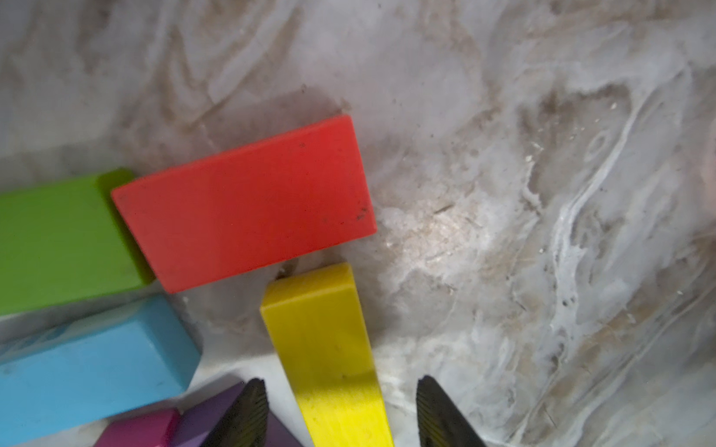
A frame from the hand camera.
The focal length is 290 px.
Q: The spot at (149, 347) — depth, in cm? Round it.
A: about 8 centimeters
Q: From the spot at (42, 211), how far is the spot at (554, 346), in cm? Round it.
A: about 17 centimeters
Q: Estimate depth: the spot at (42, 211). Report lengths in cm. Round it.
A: about 7 centimeters
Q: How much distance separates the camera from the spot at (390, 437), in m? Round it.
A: about 0.11 meters
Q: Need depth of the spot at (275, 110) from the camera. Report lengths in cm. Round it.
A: about 8 centimeters
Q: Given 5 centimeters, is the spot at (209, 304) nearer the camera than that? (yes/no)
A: no
